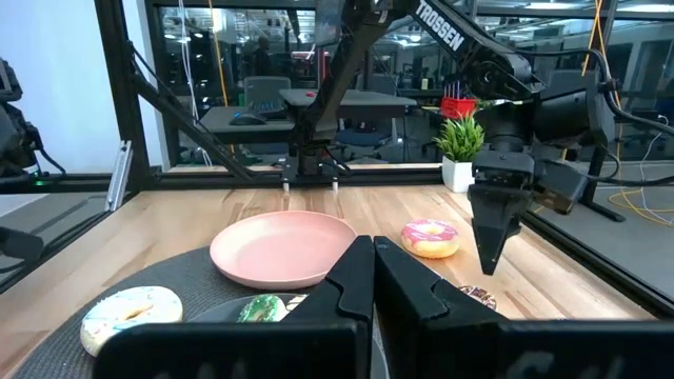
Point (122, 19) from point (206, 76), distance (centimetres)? 313.9 centimeters
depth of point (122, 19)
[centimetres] 64.0 centimeters
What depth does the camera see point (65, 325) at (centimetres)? 33.8 centimeters
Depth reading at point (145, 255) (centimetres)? 47.8 centimeters
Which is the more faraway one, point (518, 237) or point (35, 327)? Point (518, 237)
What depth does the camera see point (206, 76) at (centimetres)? 350.1 centimeters
